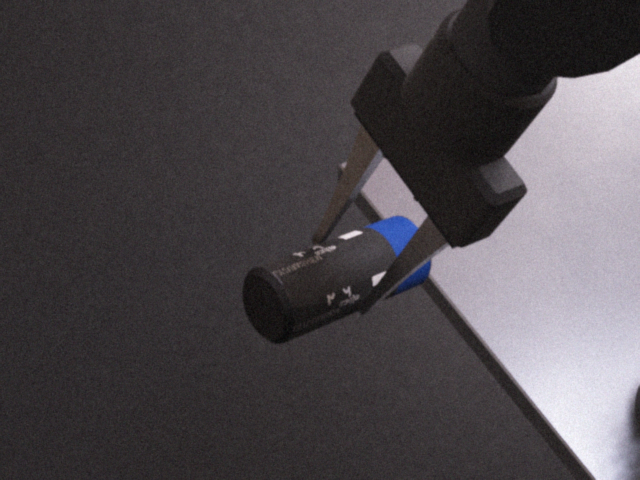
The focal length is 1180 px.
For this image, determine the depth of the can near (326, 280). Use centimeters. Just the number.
77.2
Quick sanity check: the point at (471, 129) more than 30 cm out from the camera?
yep
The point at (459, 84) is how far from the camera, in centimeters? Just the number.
62.3
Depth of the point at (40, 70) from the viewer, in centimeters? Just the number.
205.6
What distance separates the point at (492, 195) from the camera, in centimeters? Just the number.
65.8
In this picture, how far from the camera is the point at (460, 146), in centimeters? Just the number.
64.9
